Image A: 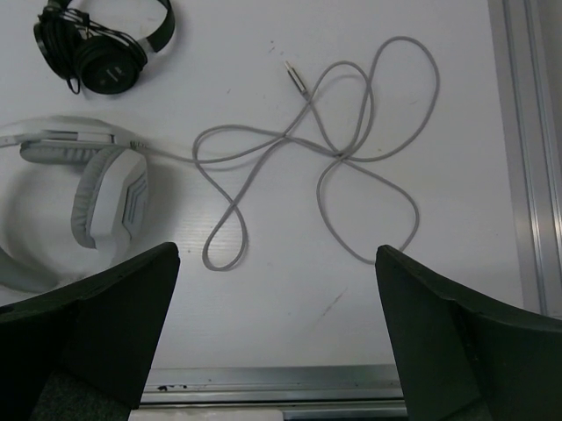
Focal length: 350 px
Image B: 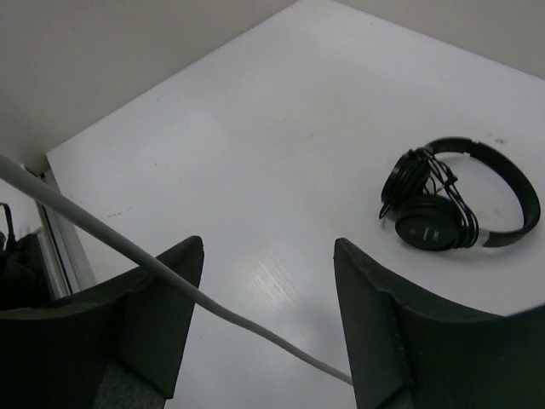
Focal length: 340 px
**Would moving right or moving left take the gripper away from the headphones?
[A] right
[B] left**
B

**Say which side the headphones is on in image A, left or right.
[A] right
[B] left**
B

